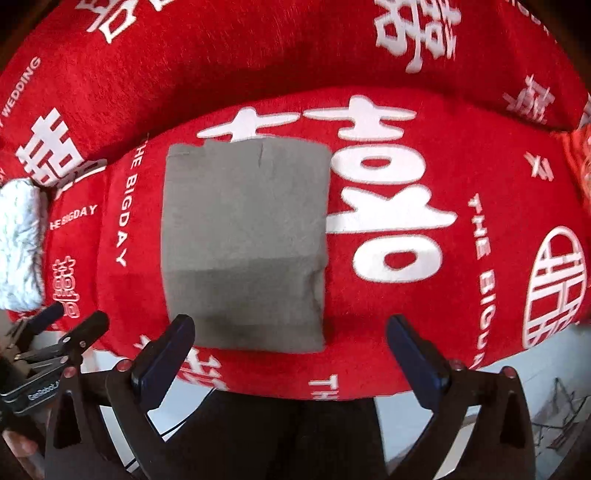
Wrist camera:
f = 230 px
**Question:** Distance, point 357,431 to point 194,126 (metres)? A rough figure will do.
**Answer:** Around 0.64 metres.

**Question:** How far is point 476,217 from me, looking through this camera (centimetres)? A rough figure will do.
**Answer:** Around 27 centimetres.

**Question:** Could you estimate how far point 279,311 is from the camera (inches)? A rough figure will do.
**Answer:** Around 10 inches.

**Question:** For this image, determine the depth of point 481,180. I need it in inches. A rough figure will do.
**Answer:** Around 11 inches.

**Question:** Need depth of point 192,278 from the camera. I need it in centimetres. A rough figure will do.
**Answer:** Around 27 centimetres.

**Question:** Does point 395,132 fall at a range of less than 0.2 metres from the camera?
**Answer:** No.

